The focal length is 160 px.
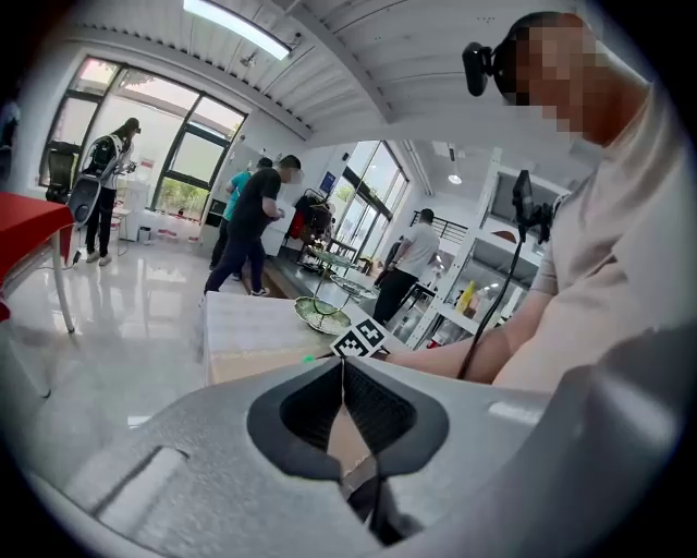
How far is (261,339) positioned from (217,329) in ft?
0.403

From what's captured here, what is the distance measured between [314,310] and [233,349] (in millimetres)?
373

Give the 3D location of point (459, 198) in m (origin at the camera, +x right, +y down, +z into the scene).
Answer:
(4.496, -3.052, 5.410)

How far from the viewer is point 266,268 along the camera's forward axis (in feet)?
8.317

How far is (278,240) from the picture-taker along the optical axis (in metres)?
2.975

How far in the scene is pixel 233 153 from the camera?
183.7cm

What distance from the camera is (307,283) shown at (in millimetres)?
2614

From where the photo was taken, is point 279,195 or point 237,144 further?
point 279,195

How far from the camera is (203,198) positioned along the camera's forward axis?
2.261m

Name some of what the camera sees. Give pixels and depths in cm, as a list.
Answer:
- counter [251,327]: 43.2 cm
- dish stand [323,315]: 63.0 cm

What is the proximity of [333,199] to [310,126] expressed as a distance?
1931mm

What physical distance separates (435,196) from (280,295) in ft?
23.362

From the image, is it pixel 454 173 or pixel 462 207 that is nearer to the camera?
pixel 454 173

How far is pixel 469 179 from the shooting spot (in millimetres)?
4511

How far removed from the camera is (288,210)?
9.219 feet

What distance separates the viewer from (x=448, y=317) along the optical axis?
72.9 cm

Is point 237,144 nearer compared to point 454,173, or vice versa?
point 237,144

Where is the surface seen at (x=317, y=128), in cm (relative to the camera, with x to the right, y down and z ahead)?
(-53.9, -288.0, 254.4)
